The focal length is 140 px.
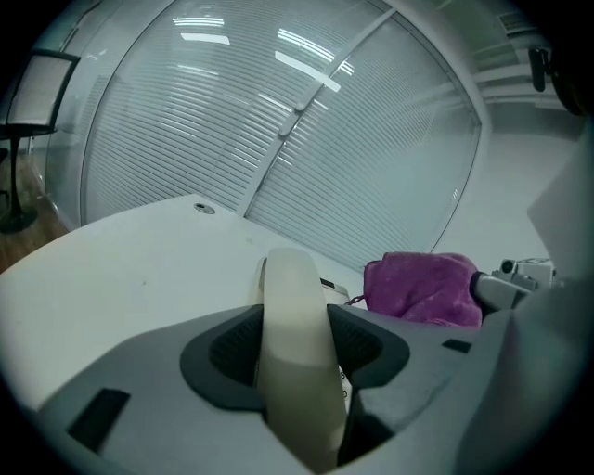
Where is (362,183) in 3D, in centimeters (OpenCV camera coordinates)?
(26.9, -22.0, 53.2)

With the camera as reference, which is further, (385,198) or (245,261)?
(385,198)

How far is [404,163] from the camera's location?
51.7 cm

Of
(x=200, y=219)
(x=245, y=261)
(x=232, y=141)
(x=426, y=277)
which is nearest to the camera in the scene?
(x=426, y=277)

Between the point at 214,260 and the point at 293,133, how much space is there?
47.8 centimetres

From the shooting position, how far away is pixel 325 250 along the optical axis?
0.628 metres

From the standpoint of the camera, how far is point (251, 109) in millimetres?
375

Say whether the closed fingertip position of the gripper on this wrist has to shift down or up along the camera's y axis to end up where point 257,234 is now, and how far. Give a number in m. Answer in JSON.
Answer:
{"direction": "up", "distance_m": 0.060}

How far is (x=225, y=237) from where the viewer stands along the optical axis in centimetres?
31.9

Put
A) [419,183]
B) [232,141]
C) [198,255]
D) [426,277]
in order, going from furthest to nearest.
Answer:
[419,183] > [232,141] > [198,255] > [426,277]

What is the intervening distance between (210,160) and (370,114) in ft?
2.135

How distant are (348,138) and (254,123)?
1.143 feet

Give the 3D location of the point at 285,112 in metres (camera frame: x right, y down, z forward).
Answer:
(-0.042, -0.428, 0.393)

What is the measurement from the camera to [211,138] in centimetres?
39.1

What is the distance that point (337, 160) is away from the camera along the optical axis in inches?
19.27

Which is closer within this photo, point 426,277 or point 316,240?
point 426,277

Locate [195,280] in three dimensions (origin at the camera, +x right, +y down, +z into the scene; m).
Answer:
(-0.146, 0.063, 0.170)

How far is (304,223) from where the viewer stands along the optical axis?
56.8 cm

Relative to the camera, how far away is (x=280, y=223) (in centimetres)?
55.5

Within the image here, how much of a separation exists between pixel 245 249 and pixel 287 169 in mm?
328

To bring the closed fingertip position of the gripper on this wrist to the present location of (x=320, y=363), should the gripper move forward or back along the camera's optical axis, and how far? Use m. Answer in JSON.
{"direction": "back", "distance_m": 0.040}

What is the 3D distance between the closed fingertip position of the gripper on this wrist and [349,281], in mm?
470

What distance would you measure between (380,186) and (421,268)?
1.855 feet

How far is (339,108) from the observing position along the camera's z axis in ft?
1.348

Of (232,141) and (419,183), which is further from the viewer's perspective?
(419,183)

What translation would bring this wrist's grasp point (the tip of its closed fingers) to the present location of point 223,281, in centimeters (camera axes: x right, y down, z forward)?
(-12.5, 1.8, 9.2)

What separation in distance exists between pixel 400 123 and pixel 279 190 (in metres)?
0.632
